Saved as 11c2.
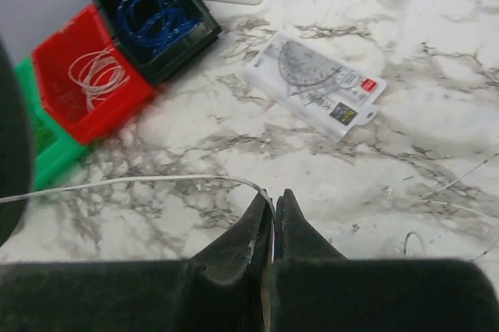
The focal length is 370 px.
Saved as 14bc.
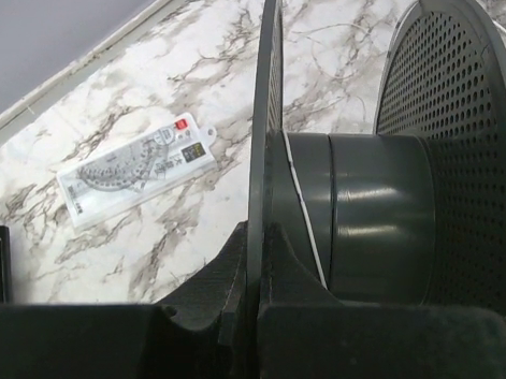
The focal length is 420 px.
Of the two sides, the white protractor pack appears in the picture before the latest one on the right.
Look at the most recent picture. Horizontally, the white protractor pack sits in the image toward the left.
